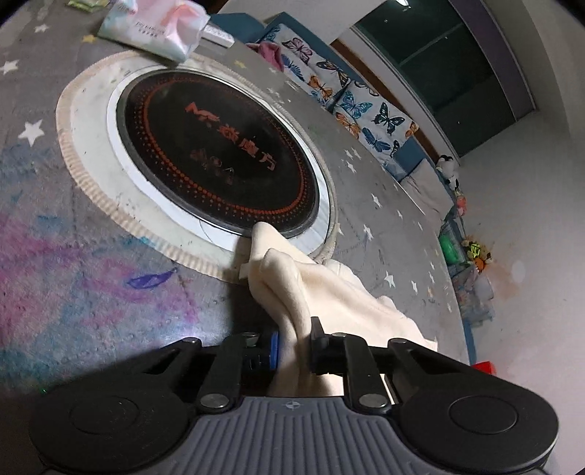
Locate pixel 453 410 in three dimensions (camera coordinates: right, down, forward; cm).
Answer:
(3.9, 3.8, 5.0)

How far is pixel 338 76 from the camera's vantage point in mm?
1506

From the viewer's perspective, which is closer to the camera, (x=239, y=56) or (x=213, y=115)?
(x=213, y=115)

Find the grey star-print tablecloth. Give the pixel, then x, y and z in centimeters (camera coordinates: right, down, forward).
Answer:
(109, 263), at (-9.6, 0.3, 11.8)

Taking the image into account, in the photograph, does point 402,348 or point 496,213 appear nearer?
point 402,348

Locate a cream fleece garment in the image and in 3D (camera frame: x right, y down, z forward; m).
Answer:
[322, 292], at (0.020, 0.025, 0.191)

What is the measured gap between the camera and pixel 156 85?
0.205 meters

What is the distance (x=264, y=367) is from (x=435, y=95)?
320.5 cm

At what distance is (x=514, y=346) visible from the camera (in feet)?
5.029

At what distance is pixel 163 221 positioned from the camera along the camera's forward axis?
156mm

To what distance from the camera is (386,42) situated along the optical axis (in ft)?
6.279

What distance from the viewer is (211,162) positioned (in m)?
0.215

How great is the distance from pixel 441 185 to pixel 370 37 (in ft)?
5.158

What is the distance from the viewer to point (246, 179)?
236mm

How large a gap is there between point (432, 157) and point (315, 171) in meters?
2.551

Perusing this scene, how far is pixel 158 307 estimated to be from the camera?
0.129 m

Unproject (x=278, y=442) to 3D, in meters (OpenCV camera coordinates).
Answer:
(-0.003, 0.039, 0.047)

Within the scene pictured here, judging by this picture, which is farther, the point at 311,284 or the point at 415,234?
the point at 415,234

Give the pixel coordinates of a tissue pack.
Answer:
(157, 29)

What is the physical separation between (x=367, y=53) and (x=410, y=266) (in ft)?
7.588

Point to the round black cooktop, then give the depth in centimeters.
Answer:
(219,154), 22.5 centimeters
